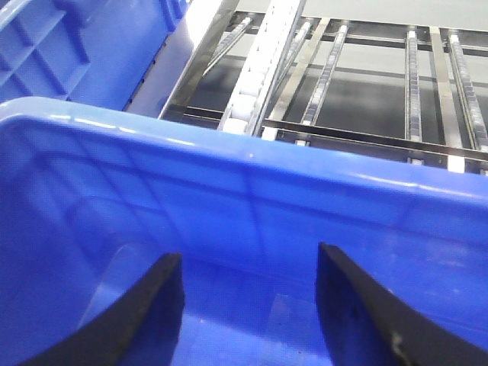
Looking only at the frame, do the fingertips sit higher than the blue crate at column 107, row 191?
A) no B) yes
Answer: A)
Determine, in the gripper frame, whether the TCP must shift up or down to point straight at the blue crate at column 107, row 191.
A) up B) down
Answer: B)
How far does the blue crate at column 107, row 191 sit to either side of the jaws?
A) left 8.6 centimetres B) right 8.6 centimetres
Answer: A)
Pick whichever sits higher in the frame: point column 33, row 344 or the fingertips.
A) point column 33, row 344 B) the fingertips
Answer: B)
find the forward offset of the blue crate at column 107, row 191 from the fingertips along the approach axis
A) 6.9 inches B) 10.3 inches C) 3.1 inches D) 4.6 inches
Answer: D)
